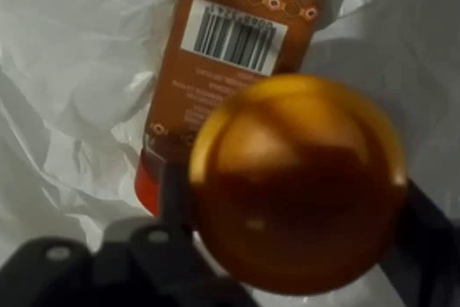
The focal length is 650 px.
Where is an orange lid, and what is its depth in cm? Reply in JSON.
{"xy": [296, 164], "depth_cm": 14.9}
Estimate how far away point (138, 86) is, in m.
0.210
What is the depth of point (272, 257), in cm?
14.8
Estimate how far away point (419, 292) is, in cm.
13.6
